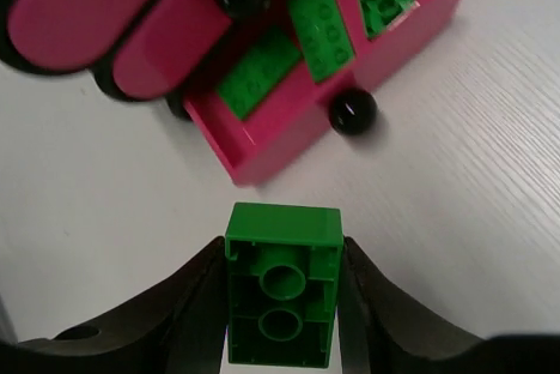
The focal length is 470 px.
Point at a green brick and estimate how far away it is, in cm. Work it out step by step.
Pixel: (314, 11)
Edges: (298, 37), (342, 21)
Size in pixels = √((342 - 298)² + (37 - 21)²) = 47 px
Real size ≈ 3.0 cm
Depth = focal length × real size / size in pixels = 470 × 3.0 / 47 = 30.0 cm
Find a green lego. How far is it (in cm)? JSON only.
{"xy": [282, 248], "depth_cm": 13.1}
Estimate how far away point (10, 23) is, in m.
0.200
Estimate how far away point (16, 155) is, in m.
0.468
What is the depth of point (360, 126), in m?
0.277
